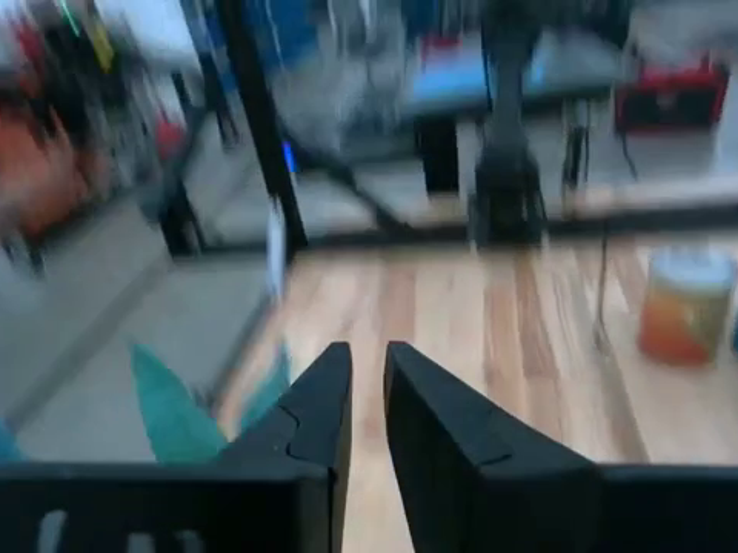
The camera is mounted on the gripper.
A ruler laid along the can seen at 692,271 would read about 11.4cm.
